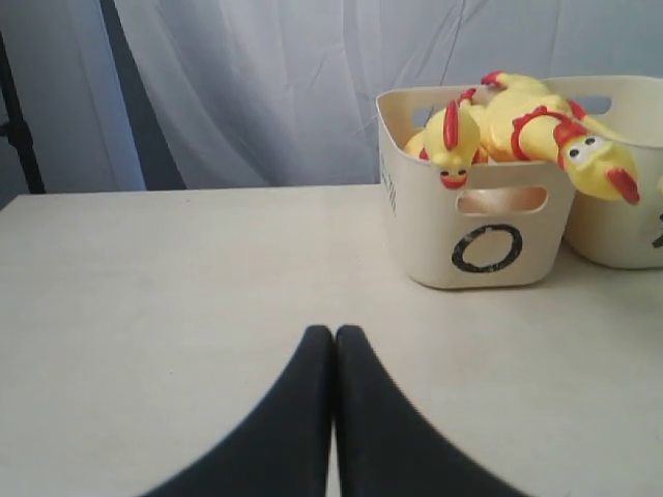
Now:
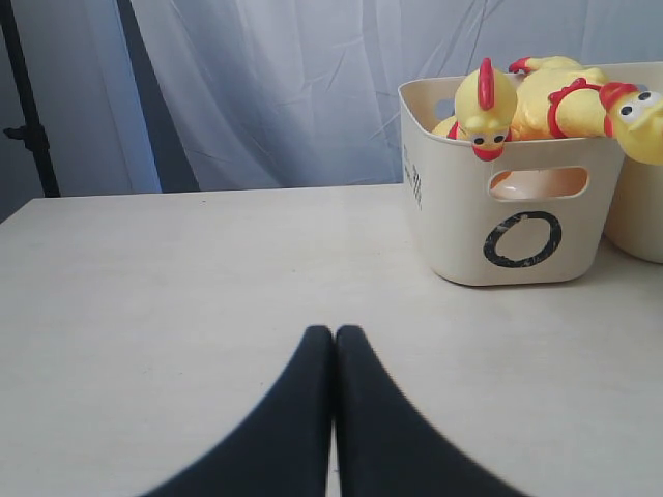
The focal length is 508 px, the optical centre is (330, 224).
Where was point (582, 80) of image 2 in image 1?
[543, 108]
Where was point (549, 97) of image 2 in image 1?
[513, 122]
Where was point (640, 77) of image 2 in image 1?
[604, 90]
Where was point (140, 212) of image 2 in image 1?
[127, 212]
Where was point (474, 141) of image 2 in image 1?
[441, 172]
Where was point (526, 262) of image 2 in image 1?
[490, 268]
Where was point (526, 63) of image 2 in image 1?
[497, 78]
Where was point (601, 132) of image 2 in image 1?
[556, 162]
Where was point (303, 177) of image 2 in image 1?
[285, 172]
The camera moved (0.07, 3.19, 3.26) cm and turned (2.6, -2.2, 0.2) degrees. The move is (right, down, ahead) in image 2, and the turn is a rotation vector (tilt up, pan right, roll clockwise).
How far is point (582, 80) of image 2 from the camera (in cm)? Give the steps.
Match in image 1: (543, 108)
Lens distortion: small
With the camera's turn undone = (543, 108) rotated by (-2.6, 2.2, -0.2) degrees = (564, 129)
Shift in y = 129 - 80 = 49 px
Pixels from centre = 129 - 224 = -95 px
Depth = (focal length * move down - pixels from centre * move ahead) / shift = (508 * 3.19 - (-95) * 3.26) / 49 = (1620.52 - (-309.7)) / 49 = 1930.22 / 49 = 39.4 cm
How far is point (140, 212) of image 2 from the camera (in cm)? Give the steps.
Match in image 1: (127, 212)
Lens distortion: small
With the camera's turn undone = (127, 212) rotated by (-2.6, 2.2, -0.2) degrees = (149, 236)
Shift in y = 236 - 212 = 24 px
Pixels from centre = 236 - 224 = 12 px
Depth = (focal length * move down - pixels from centre * move ahead) / shift = (508 * 3.19 - 12 * 3.26) / 24 = (1620.52 - 39.12) / 24 = 1581.4 / 24 = 65.9 cm
